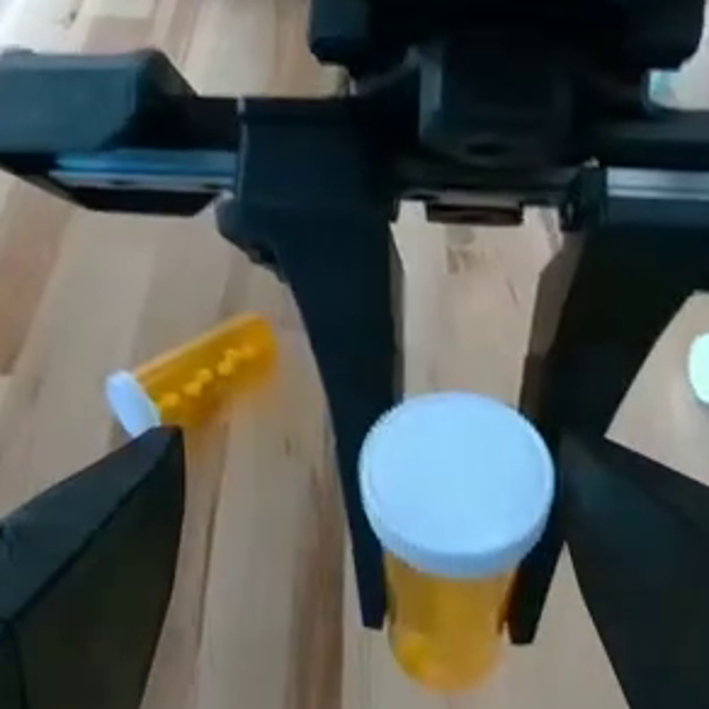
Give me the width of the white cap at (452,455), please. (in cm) 2.6
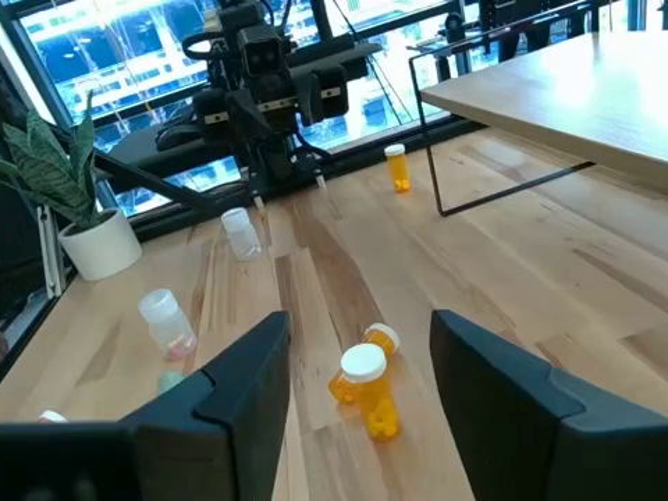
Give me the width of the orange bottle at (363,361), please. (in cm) 2.2
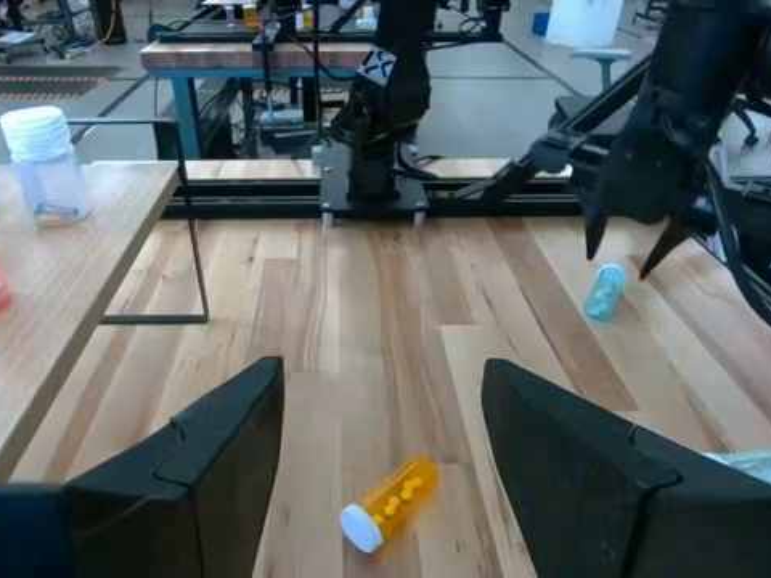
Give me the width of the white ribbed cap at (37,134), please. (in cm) 3.3
